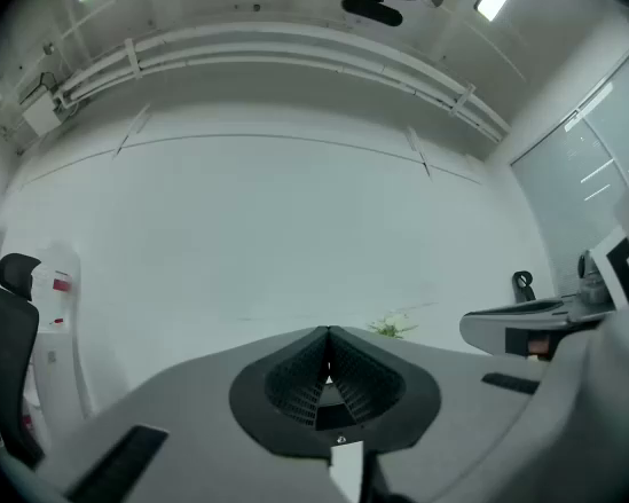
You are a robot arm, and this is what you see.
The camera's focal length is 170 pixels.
The camera is separated from point (x=425, y=155) by 114.6 cm.
In the real scene, point (x=332, y=195) and point (x=343, y=105) are separated by 98.0 cm, point to point.
Comparing point (x=319, y=235) with point (x=343, y=105), the nearer to the camera is point (x=319, y=235).
The range from the camera to point (x=345, y=248) is 77.0 cm.
The camera's distance to point (x=223, y=141) comes out to 84.4 cm.
Comparing point (x=371, y=146) and point (x=332, y=195), the smaller distance from the camera belongs to point (x=332, y=195).
